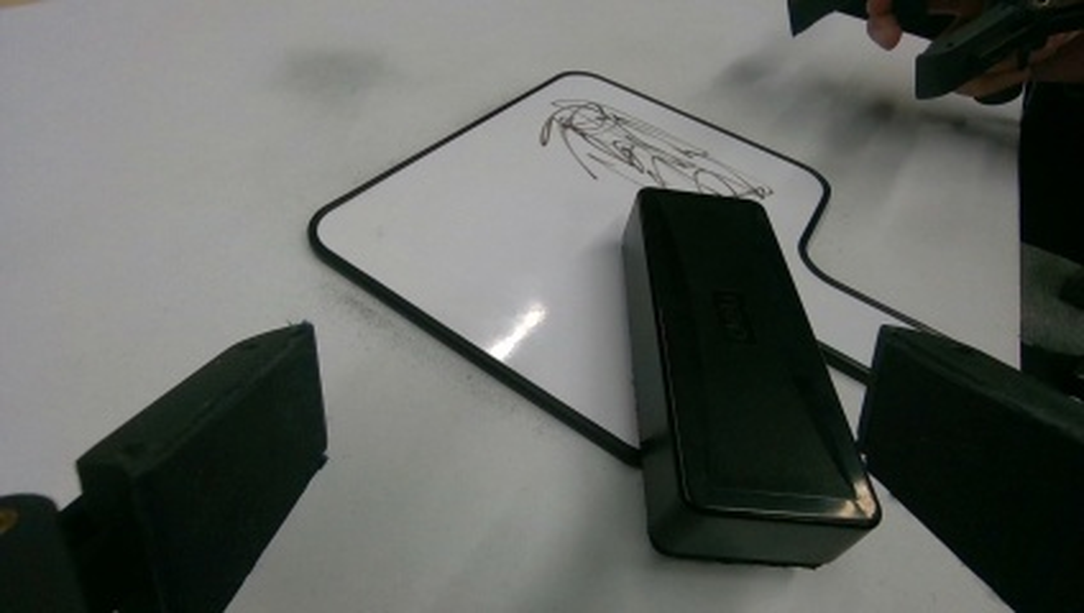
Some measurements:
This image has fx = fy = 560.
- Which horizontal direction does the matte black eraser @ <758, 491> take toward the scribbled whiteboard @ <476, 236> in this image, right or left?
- left
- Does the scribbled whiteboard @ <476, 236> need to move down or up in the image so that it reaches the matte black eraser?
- down
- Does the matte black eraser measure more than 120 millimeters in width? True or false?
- false
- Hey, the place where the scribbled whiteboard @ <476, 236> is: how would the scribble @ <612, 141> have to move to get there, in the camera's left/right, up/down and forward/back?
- 61 millimeters left; 56 millimeters down; 61 millimeters back
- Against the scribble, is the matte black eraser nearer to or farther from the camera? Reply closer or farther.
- closer
